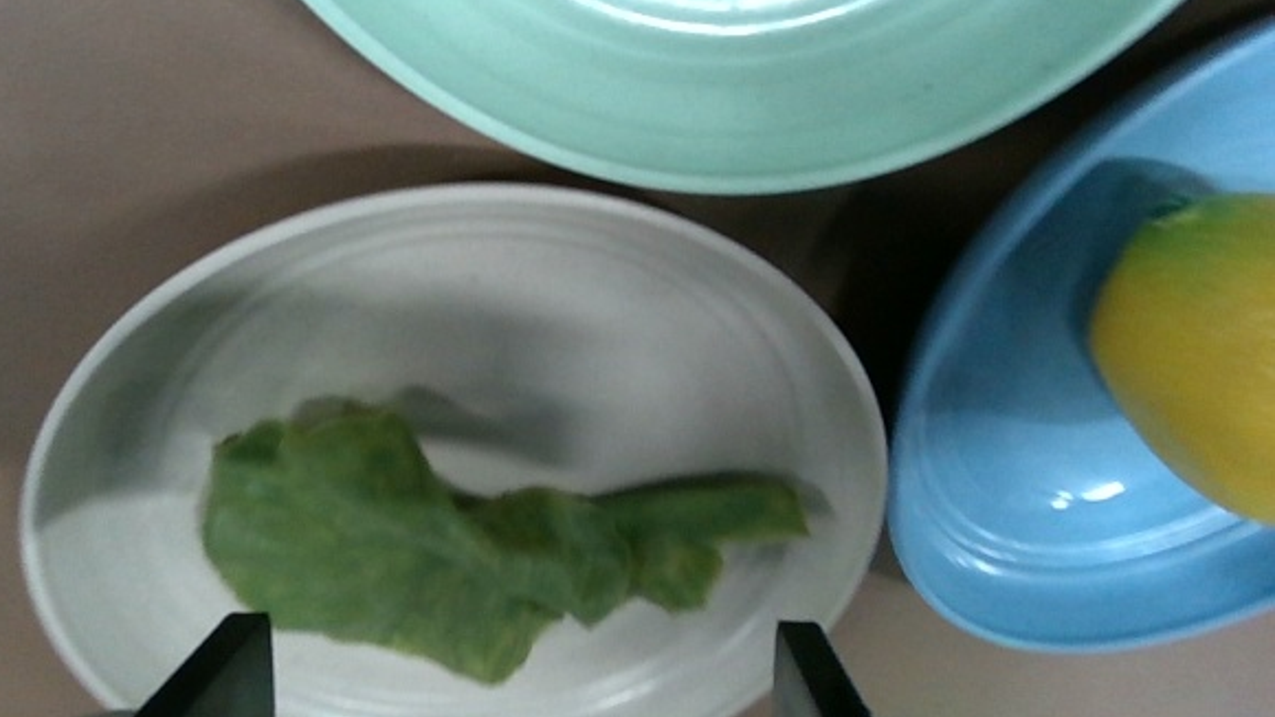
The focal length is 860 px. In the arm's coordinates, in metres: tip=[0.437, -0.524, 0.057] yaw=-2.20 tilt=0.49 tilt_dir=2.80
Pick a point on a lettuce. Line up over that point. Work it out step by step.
Lettuce: pixel (442, 553)
Where the gripper would land: (499, 467)
Gap right in the image ~ -0.015 m
Gap up in the image ~ -0.010 m
Image right, in the arm's axes = (cos(yaw), sin(yaw)) = (cos(-2.20), sin(-2.20)) = (-0.589, -0.808)
Image up, in the arm's axes = (-sin(yaw), cos(yaw)) = (0.808, -0.589)
Move = gap right * image right + gap up * image up = -0.015 * (-0.589, -0.808) + (-0.010) * (0.808, -0.589) = (0.001, 0.018) m
Goal = tip + move = (0.437, -0.524) + (0.001, 0.018) = (0.438, -0.506) m
Length of the move = sqrt(0.001**2 + 0.018**2) = 0.018 m
Lined up before the move (within 0.02 m)? 0.018 < 0.02, so yes
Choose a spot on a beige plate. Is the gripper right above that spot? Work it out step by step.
Beige plate: pixel (135, 440)
Where the gripper would land: (499, 467)
Gap right in the image ~ -0.078 m
Gap up in the image ~ 0.027 m
Image right, in the arm's axes = (cos(yaw), sin(yaw)) = (cos(-2.20), sin(-2.20)) = (-0.589, -0.808)
Image up, in the arm's axes = (-sin(yaw), cos(yaw)) = (0.808, -0.589)
Move = gap right * image right + gap up * image up = -0.078 * (-0.589, -0.808) + 0.027 * (0.808, -0.589) = (0.068, 0.047) m
Goal = tip + move = (0.437, -0.524) + (0.068, 0.047) = (0.505, -0.477) m
Length of the move = sqrt(0.068**2 + 0.047**2) = 0.083 m
Lined up (within 0.02 m)? 0.083 >= 0.02, so no
